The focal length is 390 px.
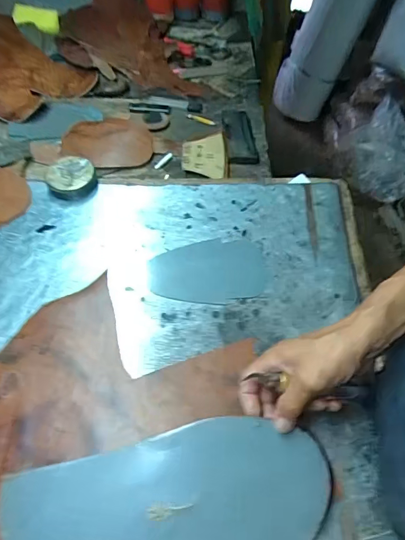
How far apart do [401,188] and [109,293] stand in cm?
154.7

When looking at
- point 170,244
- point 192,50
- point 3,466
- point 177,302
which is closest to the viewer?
point 3,466

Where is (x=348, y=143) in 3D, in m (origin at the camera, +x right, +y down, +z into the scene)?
(0.653, -0.567, 1.752)

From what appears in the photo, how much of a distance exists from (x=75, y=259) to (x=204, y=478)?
33.3cm

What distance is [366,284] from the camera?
0.527 m

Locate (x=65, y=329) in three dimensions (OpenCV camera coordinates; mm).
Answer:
(-169, 74, 489)

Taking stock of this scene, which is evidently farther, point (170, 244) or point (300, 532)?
point (170, 244)

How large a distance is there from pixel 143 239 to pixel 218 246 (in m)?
0.109

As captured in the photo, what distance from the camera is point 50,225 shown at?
1.936 feet

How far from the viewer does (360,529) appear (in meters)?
0.372

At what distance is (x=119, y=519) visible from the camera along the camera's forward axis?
0.367 meters

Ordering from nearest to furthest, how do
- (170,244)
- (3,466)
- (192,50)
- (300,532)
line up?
(300,532) < (3,466) < (170,244) < (192,50)

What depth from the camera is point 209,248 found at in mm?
566

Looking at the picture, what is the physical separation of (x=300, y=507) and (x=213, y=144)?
0.572 meters

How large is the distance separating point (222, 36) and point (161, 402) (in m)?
0.962

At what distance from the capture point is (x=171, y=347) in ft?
1.575

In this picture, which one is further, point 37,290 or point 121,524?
point 37,290

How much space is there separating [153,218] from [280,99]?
6.899 ft

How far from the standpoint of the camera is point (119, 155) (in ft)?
2.271

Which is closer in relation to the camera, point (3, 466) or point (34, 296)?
point (3, 466)

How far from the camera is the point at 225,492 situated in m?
0.376

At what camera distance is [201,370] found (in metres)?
0.459

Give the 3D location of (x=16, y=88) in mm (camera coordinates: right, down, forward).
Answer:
(-378, -368, 803)
